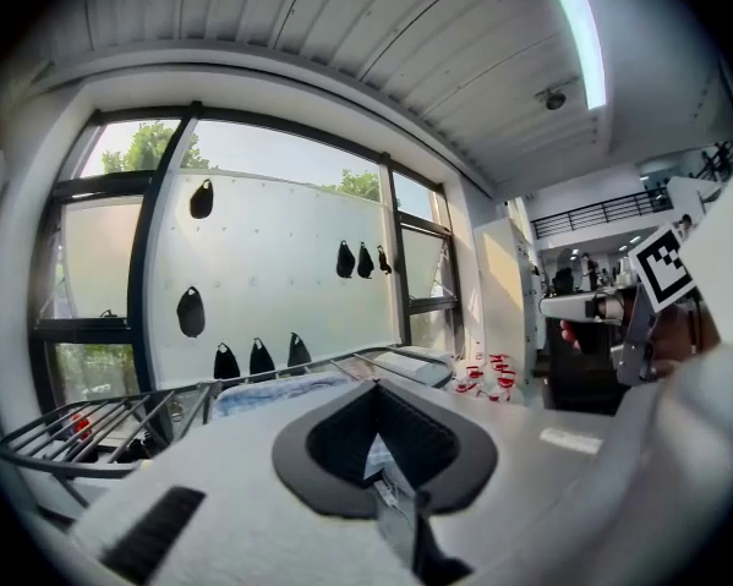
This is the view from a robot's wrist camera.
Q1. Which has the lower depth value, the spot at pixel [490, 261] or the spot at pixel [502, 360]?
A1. the spot at pixel [502, 360]

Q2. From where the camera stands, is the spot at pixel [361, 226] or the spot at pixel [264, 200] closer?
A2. the spot at pixel [264, 200]

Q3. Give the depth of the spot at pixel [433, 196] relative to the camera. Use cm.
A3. 214 centimetres

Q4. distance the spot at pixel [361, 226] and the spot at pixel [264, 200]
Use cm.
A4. 73 centimetres

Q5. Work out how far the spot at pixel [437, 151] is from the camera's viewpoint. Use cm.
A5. 163 centimetres

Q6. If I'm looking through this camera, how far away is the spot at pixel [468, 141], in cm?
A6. 162 centimetres

